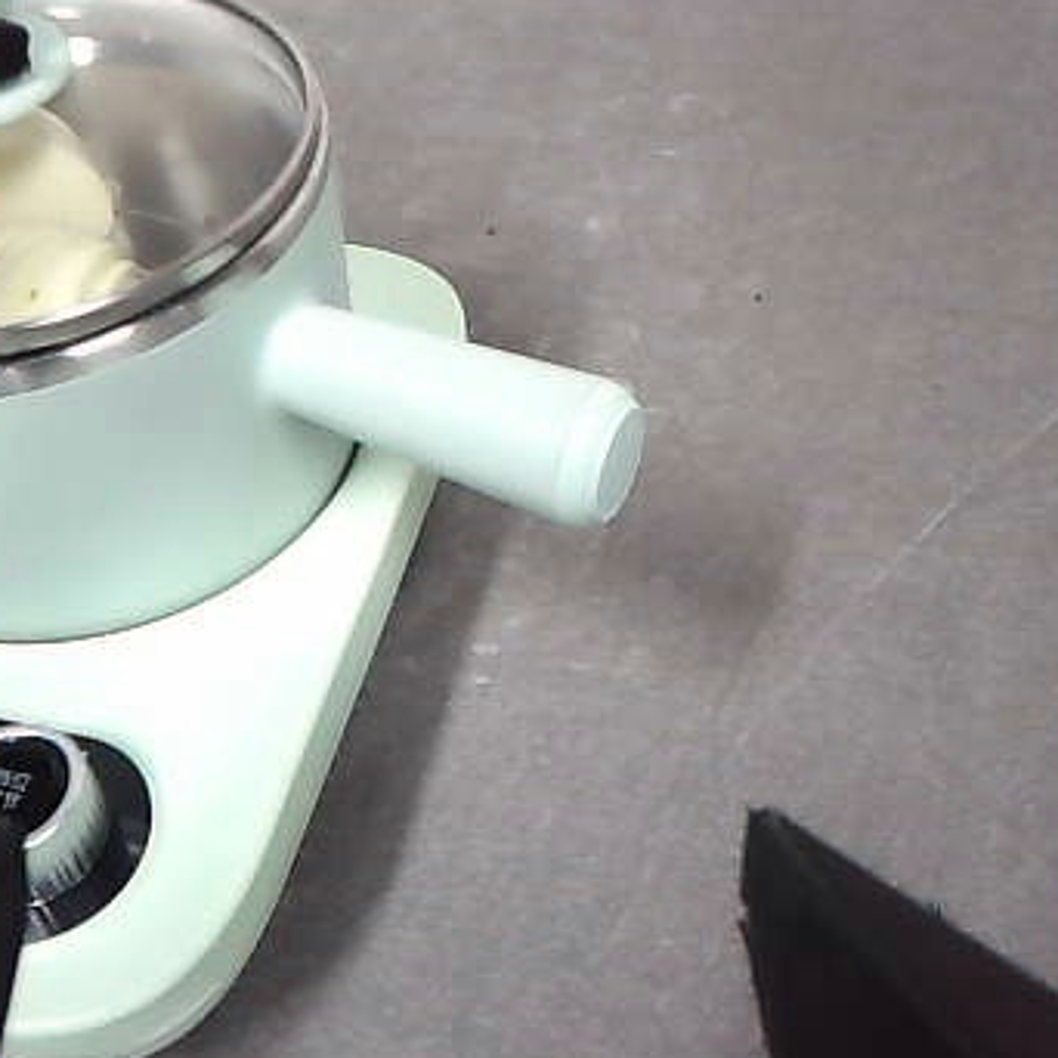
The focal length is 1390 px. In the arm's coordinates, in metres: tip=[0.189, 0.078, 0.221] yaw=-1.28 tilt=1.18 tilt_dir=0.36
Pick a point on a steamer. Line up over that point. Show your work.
Steamer: at (44, 484)
Going straight down, the gripper lands: below the image
Offset right in the image ~ -0.088 m
Offset up in the image ~ 0.155 m
Image right, in the arm's axes = (cos(yaw), sin(yaw)) = (cos(-1.28), sin(-1.28)) = (0.287, -0.958)
Image up, in the arm's axes = (-sin(yaw), cos(yaw)) = (0.958, 0.287)
Move = offset right * image right + offset up * image up = -0.088 * (0.287, -0.958) + 0.155 * (0.958, 0.287) = (0.123, 0.129) m
Target = tip + move = (0.189, 0.078) + (0.123, 0.129) = (0.312, 0.207) m
Distance to move = sqrt(0.123**2 + 0.129**2) = 0.178 m
Lined up already (within 0.02 m)? 0.178 >= 0.02, so no
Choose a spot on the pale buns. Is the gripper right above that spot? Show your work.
Pale buns: at (1, 221)
Going straight down, the gripper lands: below the image
Offset right in the image ~ -0.106 m
Offset up in the image ~ 0.231 m
Image right, in the arm's axes = (cos(yaw), sin(yaw)) = (cos(-1.28), sin(-1.28)) = (0.287, -0.958)
Image up, in the arm's axes = (-sin(yaw), cos(yaw)) = (0.958, 0.287)
Move = offset right * image right + offset up * image up = -0.106 * (0.287, -0.958) + 0.231 * (0.958, 0.287) = (0.191, 0.168) m
Target = tip + move = (0.189, 0.078) + (0.191, 0.168) = (0.380, 0.246) m
Distance to move = sqrt(0.191**2 + 0.168**2) = 0.254 m
Lined up (within 0.02 m)? 0.254 >= 0.02, so no
